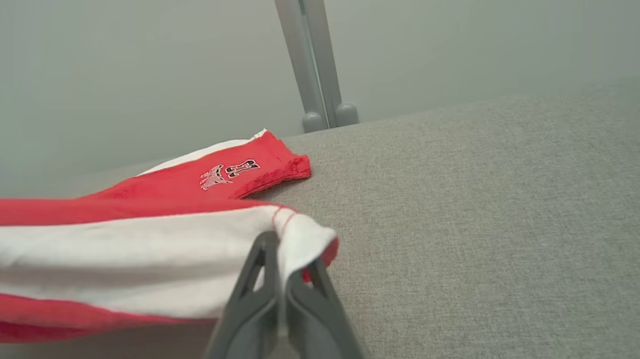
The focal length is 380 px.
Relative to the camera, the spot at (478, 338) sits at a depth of 20 centimetres.
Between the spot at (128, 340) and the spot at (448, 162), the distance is 27 centimetres.
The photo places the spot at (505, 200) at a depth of 27 centimetres.
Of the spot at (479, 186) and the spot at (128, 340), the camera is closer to the spot at (128, 340).
